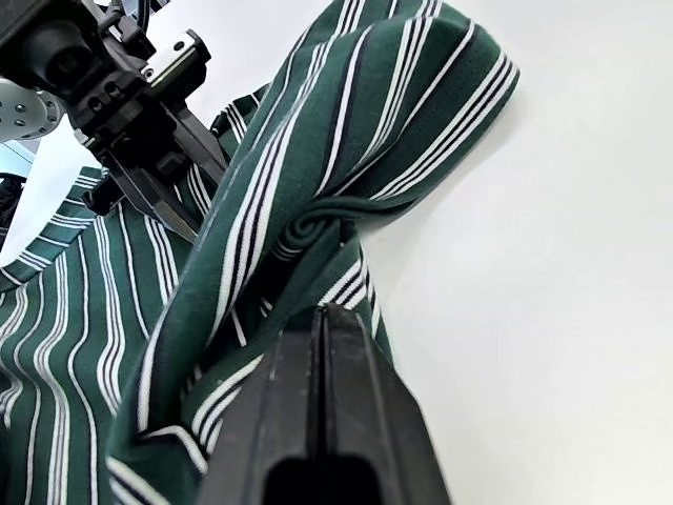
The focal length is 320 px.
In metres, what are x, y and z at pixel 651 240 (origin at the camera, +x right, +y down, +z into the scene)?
(0.099, -0.011, 0.098)

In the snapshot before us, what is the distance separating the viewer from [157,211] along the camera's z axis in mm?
160

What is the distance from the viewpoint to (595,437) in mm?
85

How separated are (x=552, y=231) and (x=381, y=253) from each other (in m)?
0.060

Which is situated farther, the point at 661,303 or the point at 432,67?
the point at 432,67

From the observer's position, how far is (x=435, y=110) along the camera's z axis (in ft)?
0.431

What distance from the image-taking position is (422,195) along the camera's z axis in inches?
5.30

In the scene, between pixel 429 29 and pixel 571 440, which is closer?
pixel 571 440

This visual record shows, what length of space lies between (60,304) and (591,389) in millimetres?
267

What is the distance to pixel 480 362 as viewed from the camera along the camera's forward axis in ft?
0.336

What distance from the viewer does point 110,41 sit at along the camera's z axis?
0.520 feet

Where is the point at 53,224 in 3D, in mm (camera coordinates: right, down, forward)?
(-234, -42, 265)

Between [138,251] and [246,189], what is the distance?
12.7 cm

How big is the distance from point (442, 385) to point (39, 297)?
0.865 ft

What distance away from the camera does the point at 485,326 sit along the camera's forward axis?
10.6cm

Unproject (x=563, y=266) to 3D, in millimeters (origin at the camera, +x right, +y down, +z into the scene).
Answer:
(75, -3, 105)

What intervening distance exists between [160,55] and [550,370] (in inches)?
8.49

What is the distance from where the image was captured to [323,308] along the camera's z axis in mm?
92

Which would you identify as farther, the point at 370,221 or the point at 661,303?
the point at 370,221

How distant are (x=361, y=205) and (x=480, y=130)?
6.1cm

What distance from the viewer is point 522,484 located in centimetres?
8.6
